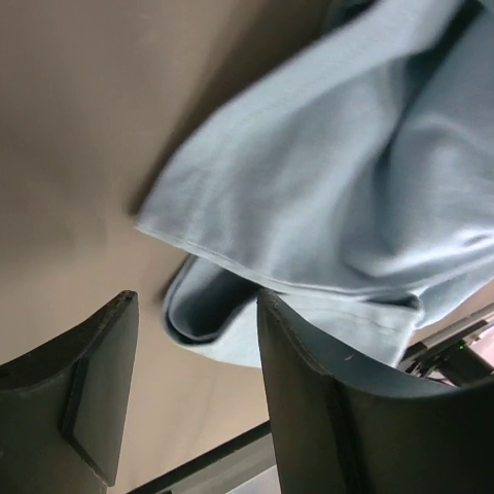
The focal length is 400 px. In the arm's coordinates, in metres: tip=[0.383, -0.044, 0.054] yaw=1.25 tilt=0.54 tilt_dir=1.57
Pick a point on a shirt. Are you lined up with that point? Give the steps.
Shirt: pixel (353, 185)
Going straight down, the gripper lands at: (154, 244)
Error right in the image ≈ 0.087 m
Error up in the image ≈ 0.015 m
Image right, in the arm's axes = (cos(yaw), sin(yaw)) = (cos(1.25), sin(1.25)) = (0.315, 0.949)
Image up, in the arm's axes = (-sin(yaw), cos(yaw)) = (-0.949, 0.315)
Move = error right × image right + error up × image up = 0.087 × (0.315, 0.949) + 0.015 × (-0.949, 0.315) = (0.013, 0.087) m
Goal = tip + move = (0.383, -0.044) + (0.013, 0.087) = (0.396, 0.043) m
Distance to move = √(0.013² + 0.087²) = 0.088 m
Lined up (within 0.02 m)? 0.088 ≥ 0.02, so no
